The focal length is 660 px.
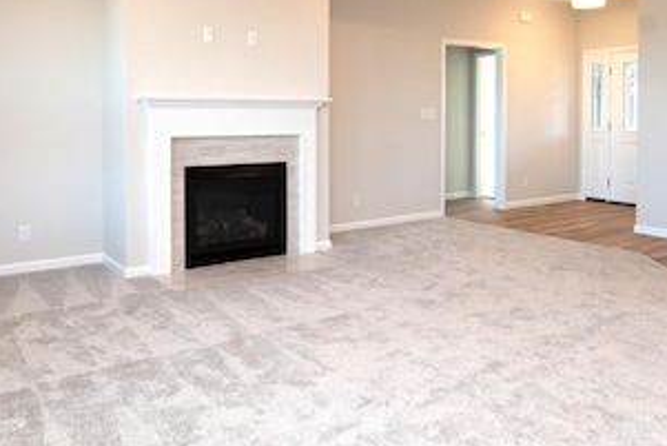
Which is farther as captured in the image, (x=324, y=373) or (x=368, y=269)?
(x=368, y=269)

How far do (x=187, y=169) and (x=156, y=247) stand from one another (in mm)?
645

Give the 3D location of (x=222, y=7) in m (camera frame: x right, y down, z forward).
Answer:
(-0.90, -1.76, 5.12)

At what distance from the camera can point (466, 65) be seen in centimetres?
912

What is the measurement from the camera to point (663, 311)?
4163mm

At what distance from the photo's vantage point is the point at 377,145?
7.00 m

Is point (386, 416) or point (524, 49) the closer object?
point (386, 416)

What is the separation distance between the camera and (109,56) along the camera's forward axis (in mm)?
5055

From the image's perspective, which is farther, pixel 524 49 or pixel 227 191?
pixel 524 49

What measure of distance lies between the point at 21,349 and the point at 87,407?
892 mm

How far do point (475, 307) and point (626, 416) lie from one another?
58.6 inches

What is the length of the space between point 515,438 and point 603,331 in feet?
4.69

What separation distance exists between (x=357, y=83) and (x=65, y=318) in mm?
3839

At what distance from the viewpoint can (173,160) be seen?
509 cm

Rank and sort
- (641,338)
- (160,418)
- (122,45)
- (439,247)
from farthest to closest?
(439,247), (122,45), (641,338), (160,418)

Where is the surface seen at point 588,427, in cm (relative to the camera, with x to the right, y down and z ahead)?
(100, 78, 273)

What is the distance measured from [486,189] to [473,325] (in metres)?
5.79

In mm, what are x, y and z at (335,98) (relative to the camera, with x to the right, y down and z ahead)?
(21, -1296, 6606)

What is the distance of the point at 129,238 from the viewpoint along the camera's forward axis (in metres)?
4.99

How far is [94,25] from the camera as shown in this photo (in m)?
5.12

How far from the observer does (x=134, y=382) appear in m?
3.16

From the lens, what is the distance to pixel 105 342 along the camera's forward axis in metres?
3.66

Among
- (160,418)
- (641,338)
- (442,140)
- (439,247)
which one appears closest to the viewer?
(160,418)
